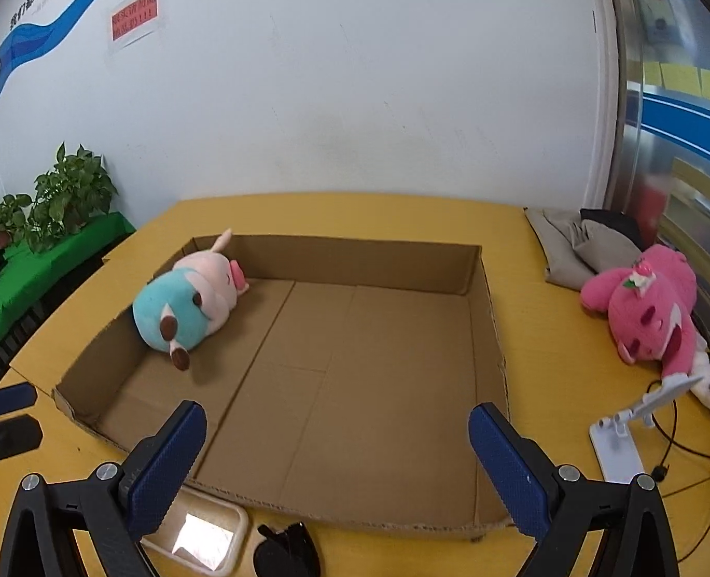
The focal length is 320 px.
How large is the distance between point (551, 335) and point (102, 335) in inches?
23.20

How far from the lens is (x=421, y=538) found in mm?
197

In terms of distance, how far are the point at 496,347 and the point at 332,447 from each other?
17.8cm

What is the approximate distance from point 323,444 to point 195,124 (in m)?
0.973

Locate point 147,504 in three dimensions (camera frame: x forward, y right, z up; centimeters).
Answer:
(5.4, -5.2, -5.4)

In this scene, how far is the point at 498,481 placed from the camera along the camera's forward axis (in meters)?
0.078

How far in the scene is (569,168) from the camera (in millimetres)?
700

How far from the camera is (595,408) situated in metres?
0.276

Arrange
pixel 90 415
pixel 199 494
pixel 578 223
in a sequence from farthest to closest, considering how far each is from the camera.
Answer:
pixel 578 223 > pixel 90 415 > pixel 199 494

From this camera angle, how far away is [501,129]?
0.697 metres

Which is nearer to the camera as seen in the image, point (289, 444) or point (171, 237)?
point (289, 444)

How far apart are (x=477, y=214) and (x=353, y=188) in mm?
349

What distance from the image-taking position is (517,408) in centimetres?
29.2

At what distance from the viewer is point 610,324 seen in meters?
0.366

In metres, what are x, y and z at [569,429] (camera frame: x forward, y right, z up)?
(0.260, 0.234, -0.145)

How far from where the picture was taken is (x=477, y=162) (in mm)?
763

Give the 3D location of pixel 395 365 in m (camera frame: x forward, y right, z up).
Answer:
(0.352, 0.046, -0.087)

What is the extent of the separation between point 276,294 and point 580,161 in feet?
2.838

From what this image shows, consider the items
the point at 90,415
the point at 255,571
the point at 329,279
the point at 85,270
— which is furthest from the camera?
the point at 85,270

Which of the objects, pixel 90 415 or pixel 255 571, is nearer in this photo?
pixel 255 571

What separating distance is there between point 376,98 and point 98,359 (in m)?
0.805

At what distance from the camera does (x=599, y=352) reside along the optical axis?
0.348 meters

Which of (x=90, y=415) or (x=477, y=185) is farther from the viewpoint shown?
(x=477, y=185)
